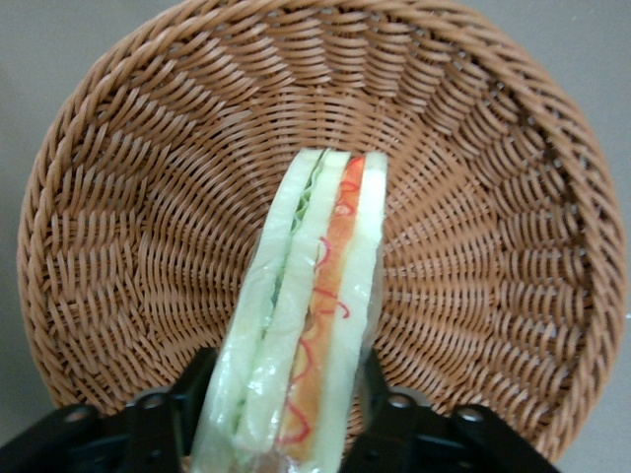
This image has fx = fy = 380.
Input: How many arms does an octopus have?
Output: Eight arms
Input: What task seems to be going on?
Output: A gripper seems to be putting a wrapped sandwich into a basket or taking it out.
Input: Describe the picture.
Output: A black gripper holds a sandwich in clear plastic wrap over a round brown wicker basket on a grey surface.
Input: How much is the distance from the point at (207,302) to the sandwich at (308,305)?
Output: 0.107 meters
Input: the depth at the basket at (138,197)?
Output: 0.224 meters
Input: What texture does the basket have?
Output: Woven
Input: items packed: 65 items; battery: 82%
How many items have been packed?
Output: 65 items
